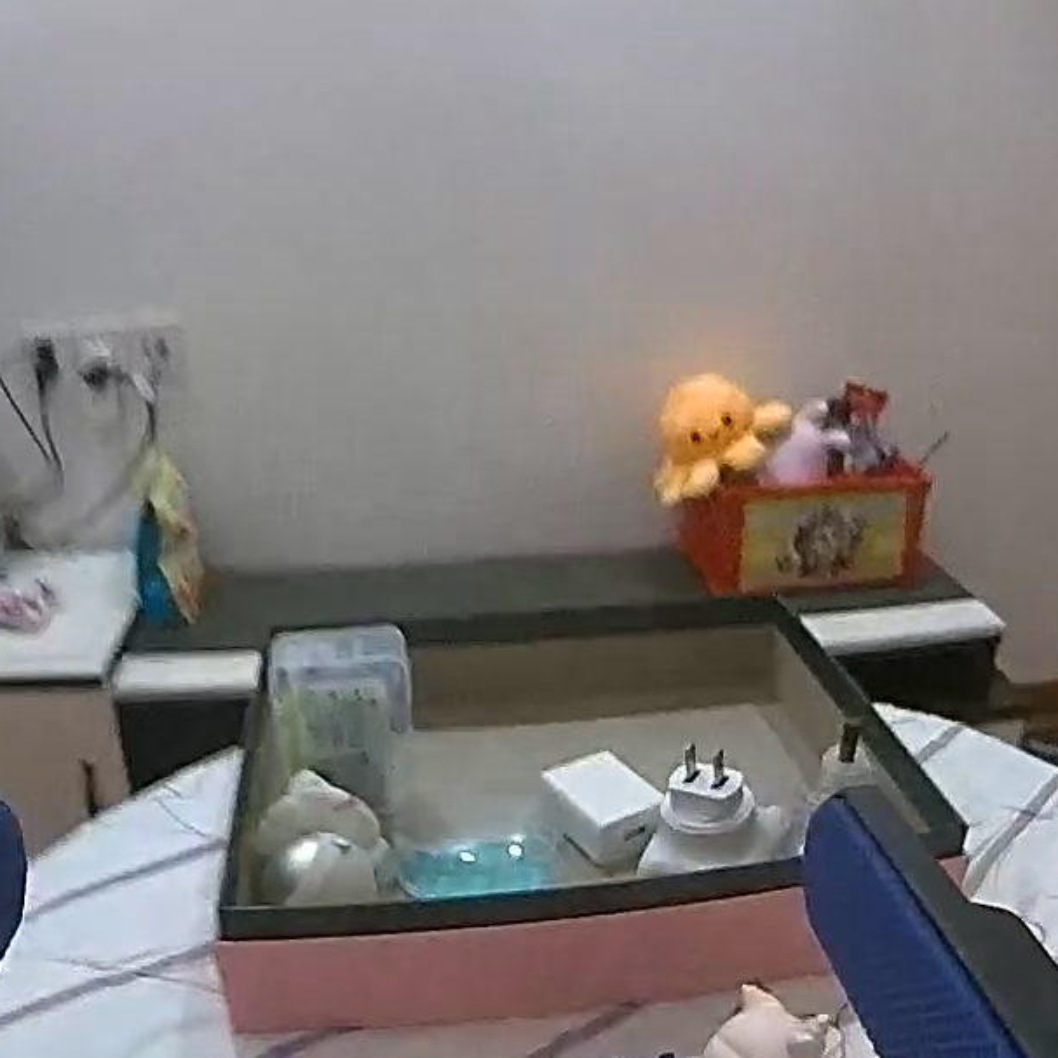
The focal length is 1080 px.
Q1. To find the orange plush octopus in a copy of this photo flipped top-to-bottom, should you look on the right or left?
A1. right

Q2. On a centred gripper, which side is a bumper pad against the orange plush octopus least needed, right or left?
A2. left

